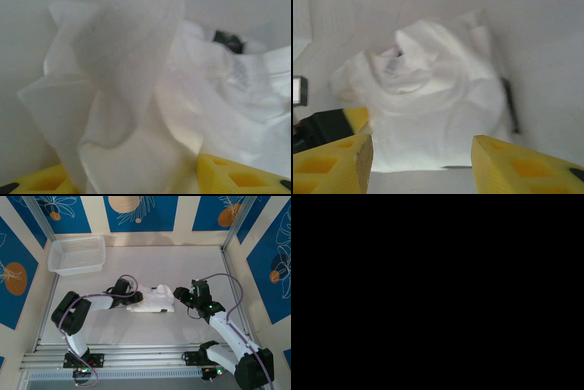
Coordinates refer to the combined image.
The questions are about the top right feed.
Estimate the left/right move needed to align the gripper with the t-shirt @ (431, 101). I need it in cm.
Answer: Right by 1.0 centimeters
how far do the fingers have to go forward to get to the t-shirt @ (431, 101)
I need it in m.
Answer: 0.117 meters
